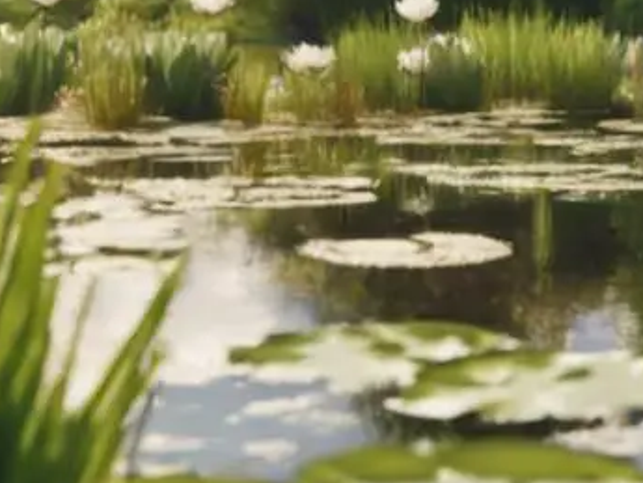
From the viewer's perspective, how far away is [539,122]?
8771 millimetres

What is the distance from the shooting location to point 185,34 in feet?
30.5

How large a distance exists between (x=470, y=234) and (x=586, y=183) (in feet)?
3.79

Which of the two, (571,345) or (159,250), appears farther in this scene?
(159,250)

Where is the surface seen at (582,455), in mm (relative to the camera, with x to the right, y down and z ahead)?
(371, 304, 2393)

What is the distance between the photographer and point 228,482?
2.32 m

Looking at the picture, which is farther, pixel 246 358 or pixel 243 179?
pixel 243 179

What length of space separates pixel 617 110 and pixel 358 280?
19.4ft

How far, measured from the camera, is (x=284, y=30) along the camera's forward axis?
1927 centimetres

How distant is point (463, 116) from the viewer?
358 inches

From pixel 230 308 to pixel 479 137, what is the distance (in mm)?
4262

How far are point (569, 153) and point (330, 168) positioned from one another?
3.59 ft

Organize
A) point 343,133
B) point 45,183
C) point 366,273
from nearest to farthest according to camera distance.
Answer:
point 45,183
point 366,273
point 343,133

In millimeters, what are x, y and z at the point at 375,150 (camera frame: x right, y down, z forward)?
(237, -400, 7291)

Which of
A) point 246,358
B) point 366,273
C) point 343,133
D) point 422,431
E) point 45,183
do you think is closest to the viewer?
point 45,183

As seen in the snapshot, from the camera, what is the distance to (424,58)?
939cm

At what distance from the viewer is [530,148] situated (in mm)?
7230

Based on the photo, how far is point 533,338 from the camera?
333cm

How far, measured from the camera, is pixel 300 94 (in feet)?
28.6

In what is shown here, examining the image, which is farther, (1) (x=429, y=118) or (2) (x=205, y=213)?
(1) (x=429, y=118)

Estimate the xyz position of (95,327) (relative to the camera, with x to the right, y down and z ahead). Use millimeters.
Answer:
(-451, 170, 3381)

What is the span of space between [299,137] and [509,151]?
1.32 meters

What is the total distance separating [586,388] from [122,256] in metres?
1.63
